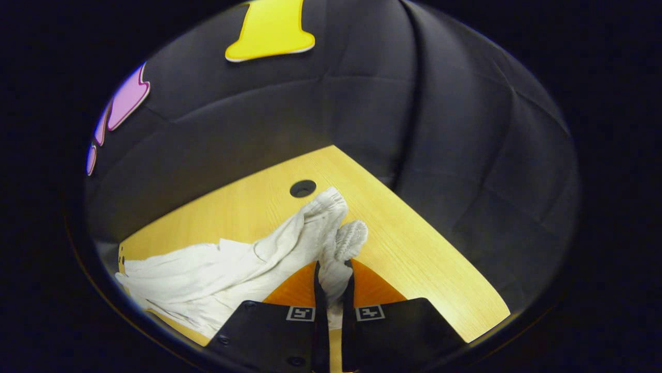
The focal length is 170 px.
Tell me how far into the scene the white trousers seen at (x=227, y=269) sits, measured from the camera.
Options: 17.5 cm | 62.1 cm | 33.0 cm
17.5 cm
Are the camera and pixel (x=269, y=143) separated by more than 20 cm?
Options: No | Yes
Yes
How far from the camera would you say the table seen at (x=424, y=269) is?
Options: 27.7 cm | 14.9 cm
14.9 cm
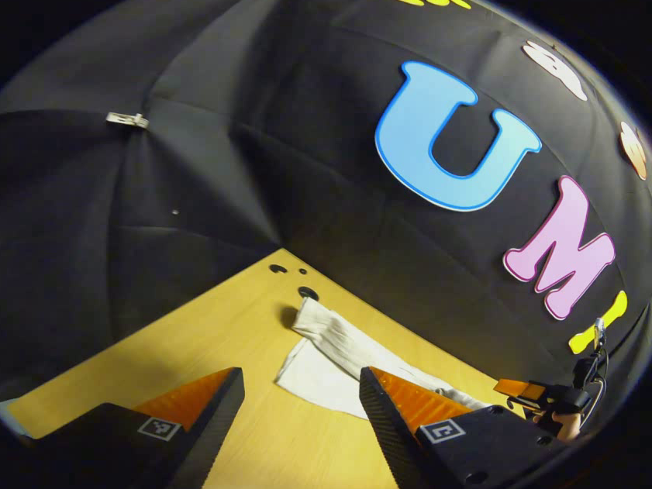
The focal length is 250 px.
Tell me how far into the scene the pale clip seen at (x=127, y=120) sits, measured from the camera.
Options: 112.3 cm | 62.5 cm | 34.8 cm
34.8 cm
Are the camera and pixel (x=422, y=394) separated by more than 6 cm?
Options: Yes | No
Yes
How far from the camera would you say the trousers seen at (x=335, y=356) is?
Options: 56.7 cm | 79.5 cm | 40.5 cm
40.5 cm
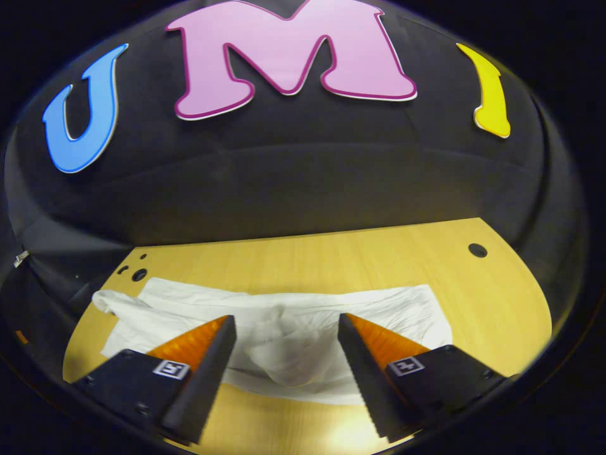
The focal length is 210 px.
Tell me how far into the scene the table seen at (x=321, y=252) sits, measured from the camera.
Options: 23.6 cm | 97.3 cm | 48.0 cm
48.0 cm
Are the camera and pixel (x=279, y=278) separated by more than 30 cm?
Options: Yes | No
Yes
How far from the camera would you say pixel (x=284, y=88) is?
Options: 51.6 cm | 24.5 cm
24.5 cm
